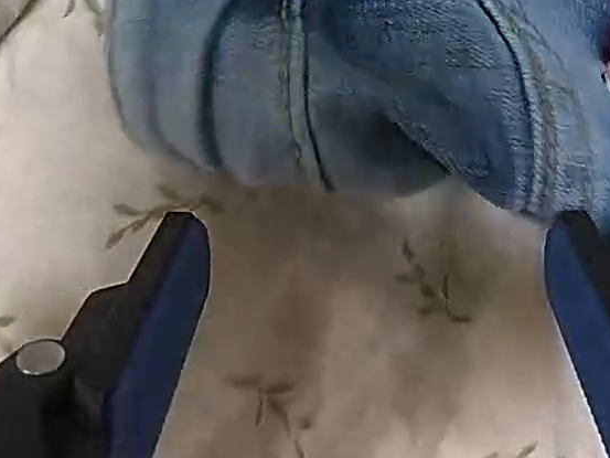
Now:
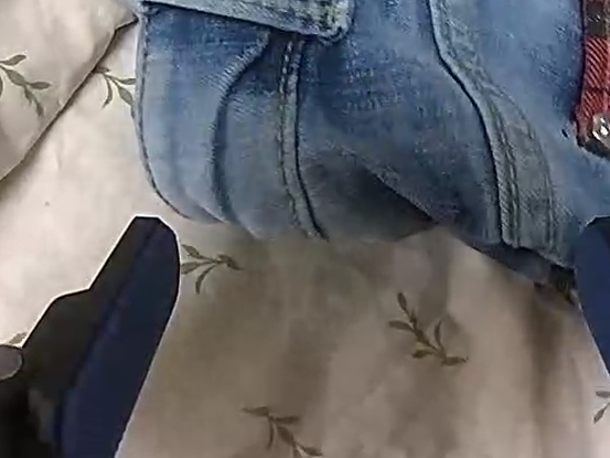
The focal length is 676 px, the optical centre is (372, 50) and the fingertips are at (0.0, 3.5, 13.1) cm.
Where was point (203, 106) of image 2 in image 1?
[189, 31]
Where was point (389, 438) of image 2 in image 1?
[390, 407]
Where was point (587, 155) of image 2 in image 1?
out of view
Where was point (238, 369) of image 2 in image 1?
[222, 332]
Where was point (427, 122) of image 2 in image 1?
[454, 63]
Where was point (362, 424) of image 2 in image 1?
[360, 391]
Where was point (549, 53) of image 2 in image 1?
out of view
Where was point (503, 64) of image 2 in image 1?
out of view
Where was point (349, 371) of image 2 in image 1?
[346, 333]
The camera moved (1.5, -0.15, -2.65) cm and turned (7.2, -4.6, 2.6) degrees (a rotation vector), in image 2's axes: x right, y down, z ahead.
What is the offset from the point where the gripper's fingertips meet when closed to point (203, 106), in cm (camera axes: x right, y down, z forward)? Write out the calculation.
Match in image 1: (189, 31)
Lens distortion: small
With the camera's turn undone = (189, 31) rotated by (-7.2, 4.6, -2.6) degrees = (247, 123)
Shift in x = 247 - 203 = 44 px
Pixels from centre = 247 - 372 = -125 px
Depth = (focal length * move right - pixels from centre * move ahead) / shift = (676 * 1.5 - (-125) * (-2.65)) / 44 = (1014 - 331.25) / 44 = 682.75 / 44 = 15.5 cm
Right of the camera = (x - centre x) * depth / focal length = (203 - 372) * 15.5 / 676 = -3.9 cm
Down from the camera = (y - centre y) * depth / focal length = (106 - 50) * 15.5 / 676 = 1.3 cm
From the fingertips = (right, down, depth) - fingertips = (-3.9, 1.3, 15.5) - (0.0, 3.5, 13.1) = (-3.9, -2.2, 2.4) cm
If I closed now, would that point be between the fingertips? no
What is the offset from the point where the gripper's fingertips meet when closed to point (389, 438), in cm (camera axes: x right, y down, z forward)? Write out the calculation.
Match in image 1: (390, 407)
Lens distortion: too large to triangulate
Depth: about 15.7 cm
Right of the camera: about 0.5 cm
Down from the camera: about 10.2 cm
From the fingertips = (right, down, depth) - fingertips = (0.5, 10.2, 15.7) - (0.0, 3.5, 13.1) = (0.5, 6.7, 2.6) cm
If I closed now, would that point be between the fingertips? no
